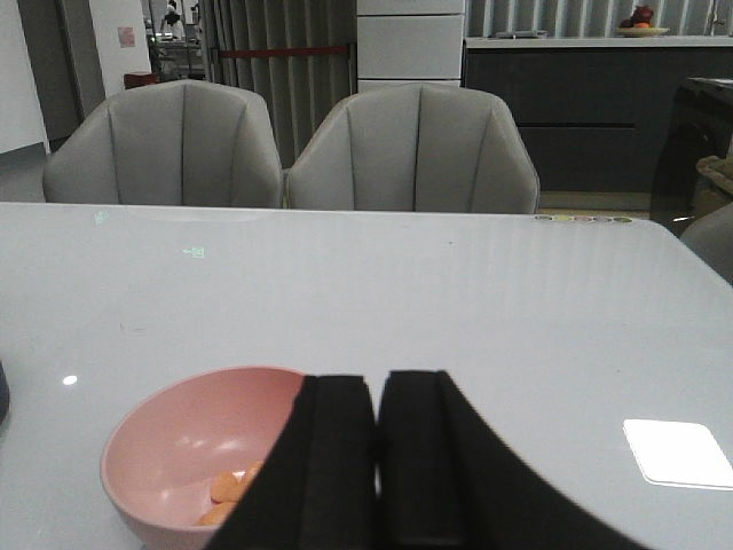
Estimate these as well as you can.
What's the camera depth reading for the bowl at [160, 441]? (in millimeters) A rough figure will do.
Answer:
About 350 mm
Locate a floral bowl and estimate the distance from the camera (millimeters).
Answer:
This image doesn't seem to have a floral bowl in it.
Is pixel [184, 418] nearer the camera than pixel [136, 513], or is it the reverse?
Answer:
Pixel [136, 513]
